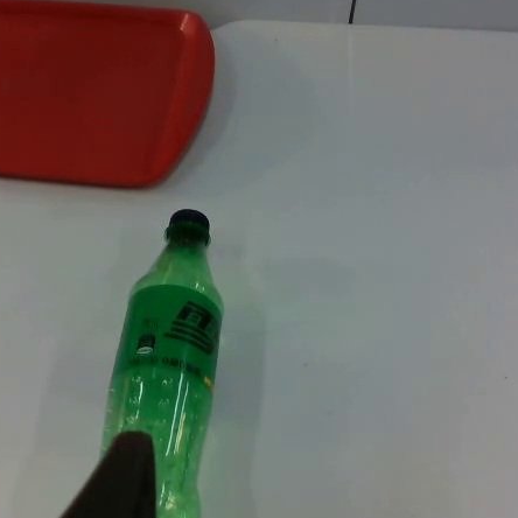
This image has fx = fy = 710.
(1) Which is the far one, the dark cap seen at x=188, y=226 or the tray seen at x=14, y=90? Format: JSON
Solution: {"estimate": "tray"}
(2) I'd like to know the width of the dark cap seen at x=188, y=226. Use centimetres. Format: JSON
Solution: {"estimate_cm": 2.9}
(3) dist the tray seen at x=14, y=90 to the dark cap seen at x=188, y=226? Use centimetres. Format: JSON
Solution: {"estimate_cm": 27.0}
